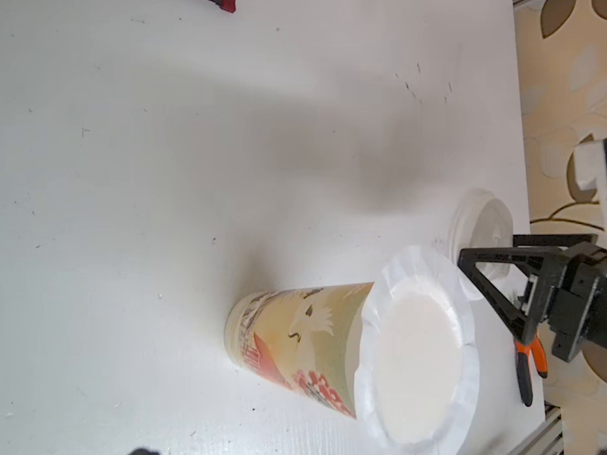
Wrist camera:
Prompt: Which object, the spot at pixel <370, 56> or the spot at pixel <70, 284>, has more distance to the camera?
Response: spot at pixel <370, 56>

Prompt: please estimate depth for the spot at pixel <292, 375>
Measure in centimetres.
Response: 27.6

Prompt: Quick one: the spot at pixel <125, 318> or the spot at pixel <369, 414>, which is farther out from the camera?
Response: spot at pixel <125, 318>

